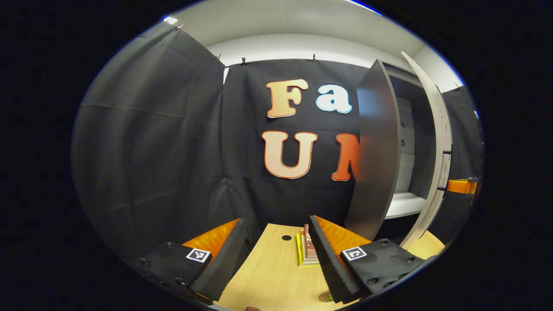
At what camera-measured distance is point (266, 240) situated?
2.002ft

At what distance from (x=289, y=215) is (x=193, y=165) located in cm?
67.3

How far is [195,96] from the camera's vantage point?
0.587m

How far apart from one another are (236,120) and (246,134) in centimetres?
12.2

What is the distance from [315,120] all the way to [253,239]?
3.645ft

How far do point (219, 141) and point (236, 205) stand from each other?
0.484 meters

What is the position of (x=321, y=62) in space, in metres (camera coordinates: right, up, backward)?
(0.350, 0.820, -0.776)

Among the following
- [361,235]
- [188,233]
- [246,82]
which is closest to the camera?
[361,235]

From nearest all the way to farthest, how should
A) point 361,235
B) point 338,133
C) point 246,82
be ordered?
point 361,235 < point 338,133 < point 246,82

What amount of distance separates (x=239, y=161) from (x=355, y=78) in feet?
3.486

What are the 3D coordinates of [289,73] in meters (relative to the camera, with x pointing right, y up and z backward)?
(0.099, 0.675, -0.818)

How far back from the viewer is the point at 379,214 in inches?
12.11

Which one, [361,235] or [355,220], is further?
[355,220]

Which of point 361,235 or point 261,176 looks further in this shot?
point 261,176

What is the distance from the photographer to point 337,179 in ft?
2.417

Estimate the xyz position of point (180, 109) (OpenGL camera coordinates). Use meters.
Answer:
(-0.447, 0.251, -0.496)

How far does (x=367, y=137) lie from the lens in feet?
1.665

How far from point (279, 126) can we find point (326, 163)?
1.226 ft

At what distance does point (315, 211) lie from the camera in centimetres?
78.0

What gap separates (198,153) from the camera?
2.126ft

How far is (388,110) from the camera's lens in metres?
0.304

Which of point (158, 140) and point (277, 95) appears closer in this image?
point (158, 140)

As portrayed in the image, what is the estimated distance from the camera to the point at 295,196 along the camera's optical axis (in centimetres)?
80.4
